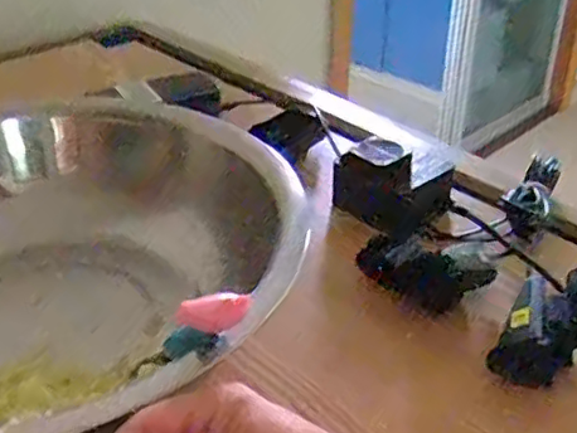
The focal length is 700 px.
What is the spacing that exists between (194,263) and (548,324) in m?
0.250

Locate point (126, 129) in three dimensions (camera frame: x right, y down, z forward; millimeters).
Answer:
(-127, -69, 562)

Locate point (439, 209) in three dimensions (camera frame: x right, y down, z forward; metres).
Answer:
(0.119, -0.006, 0.551)

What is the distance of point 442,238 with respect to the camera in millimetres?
556

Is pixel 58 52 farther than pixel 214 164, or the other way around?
pixel 58 52

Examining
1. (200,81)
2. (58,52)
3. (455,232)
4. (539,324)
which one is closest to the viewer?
(539,324)

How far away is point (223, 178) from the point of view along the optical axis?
0.516m

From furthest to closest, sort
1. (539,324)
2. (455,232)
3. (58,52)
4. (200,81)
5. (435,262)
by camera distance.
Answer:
(58,52) → (200,81) → (455,232) → (435,262) → (539,324)

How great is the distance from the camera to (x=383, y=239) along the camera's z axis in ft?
1.653

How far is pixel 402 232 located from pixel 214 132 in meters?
0.174

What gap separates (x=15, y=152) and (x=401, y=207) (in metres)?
0.288

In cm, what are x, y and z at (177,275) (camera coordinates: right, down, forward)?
(-8.2, 4.3, 52.7)

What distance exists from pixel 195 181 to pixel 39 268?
126 mm

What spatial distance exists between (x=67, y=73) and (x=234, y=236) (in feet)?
1.561

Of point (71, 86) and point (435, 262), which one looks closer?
point (435, 262)

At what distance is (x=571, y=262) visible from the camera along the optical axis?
53.4 cm

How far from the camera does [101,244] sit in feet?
1.746

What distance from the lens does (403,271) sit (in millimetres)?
500

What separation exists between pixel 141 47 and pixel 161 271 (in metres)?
0.446

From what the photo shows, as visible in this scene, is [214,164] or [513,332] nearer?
[513,332]

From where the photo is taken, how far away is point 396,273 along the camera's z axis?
0.502m

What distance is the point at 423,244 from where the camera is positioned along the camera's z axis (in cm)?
56.2

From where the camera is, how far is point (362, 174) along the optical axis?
573 millimetres
